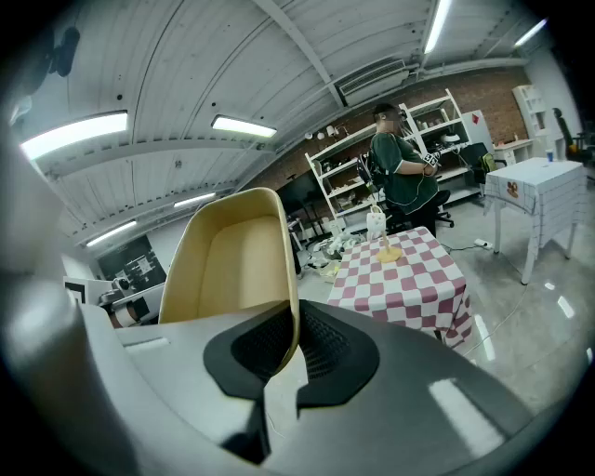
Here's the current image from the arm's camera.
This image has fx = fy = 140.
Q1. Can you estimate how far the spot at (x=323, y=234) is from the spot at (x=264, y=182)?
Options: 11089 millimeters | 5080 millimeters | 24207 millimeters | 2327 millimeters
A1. 2327 millimeters

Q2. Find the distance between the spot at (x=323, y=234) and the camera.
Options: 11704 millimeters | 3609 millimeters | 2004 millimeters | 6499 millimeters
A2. 3609 millimeters

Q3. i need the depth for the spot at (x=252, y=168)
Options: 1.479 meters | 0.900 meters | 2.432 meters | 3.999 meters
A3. 3.999 meters

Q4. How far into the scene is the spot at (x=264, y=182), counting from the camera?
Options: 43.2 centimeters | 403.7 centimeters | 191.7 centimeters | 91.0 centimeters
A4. 403.7 centimeters

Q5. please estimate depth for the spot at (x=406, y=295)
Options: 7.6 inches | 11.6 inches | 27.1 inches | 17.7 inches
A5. 17.7 inches

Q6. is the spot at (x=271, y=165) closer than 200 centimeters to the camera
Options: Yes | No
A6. No

